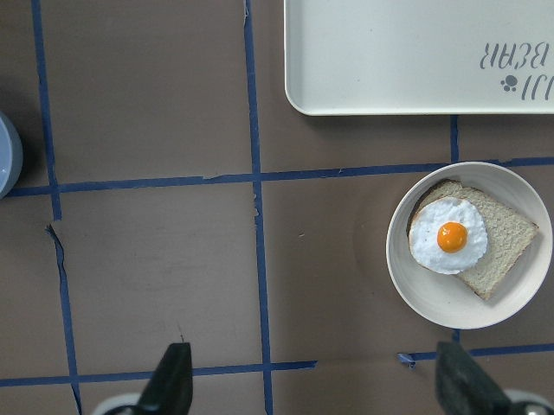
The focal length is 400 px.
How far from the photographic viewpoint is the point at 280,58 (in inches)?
18.52

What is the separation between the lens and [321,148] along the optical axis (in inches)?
18.95

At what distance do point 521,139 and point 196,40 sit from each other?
16.01 inches

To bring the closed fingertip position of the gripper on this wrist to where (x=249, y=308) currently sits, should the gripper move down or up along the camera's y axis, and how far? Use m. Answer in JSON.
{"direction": "down", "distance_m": 0.065}

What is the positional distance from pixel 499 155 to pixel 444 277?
0.163 m

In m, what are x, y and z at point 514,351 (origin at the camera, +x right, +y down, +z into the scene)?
(0.301, 0.182, 0.512)

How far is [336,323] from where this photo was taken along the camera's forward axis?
1.645 feet

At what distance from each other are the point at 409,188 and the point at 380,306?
0.492 feet

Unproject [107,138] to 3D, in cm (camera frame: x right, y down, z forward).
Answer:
(-20.3, -8.3, 47.4)

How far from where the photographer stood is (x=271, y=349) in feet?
1.650

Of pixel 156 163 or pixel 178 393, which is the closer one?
pixel 178 393

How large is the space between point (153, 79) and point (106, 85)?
0.055 metres

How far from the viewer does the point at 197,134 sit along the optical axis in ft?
1.563

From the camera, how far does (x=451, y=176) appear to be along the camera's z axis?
0.474 meters

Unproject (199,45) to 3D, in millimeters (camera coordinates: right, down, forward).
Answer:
(-93, -191, 467)

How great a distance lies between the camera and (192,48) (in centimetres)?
46.7

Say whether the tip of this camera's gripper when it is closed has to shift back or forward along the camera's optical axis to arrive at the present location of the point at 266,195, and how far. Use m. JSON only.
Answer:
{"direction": "forward", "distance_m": 0.325}

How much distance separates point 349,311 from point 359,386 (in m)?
0.100

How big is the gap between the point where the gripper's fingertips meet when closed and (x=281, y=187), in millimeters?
335

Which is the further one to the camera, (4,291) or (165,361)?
(4,291)

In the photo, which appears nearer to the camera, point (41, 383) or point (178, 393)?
point (178, 393)

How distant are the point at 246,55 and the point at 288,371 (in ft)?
1.277

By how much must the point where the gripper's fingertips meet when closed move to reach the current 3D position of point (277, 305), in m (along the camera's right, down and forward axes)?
(-0.015, 0.062, 0.338)

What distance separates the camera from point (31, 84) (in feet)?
1.530

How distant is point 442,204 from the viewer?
46.5cm
